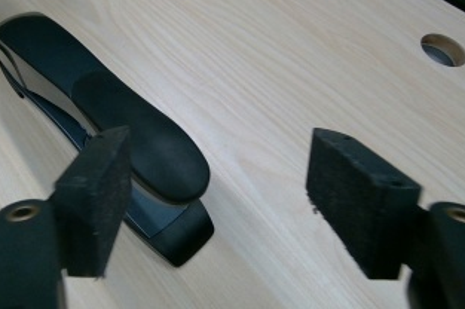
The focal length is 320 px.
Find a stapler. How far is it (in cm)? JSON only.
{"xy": [57, 75], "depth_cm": 20.0}
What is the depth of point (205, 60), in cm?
31.8
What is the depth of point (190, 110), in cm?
28.6
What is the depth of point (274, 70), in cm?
31.7
